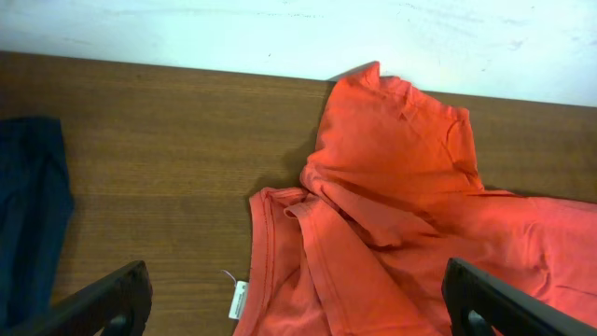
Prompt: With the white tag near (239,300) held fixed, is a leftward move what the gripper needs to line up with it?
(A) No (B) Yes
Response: (B) Yes

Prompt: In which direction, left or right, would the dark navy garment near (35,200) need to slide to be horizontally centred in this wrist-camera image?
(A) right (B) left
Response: (A) right

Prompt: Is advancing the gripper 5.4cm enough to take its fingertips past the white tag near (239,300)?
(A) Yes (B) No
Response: (B) No

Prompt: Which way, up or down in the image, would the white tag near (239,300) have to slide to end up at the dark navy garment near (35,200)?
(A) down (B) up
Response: (B) up

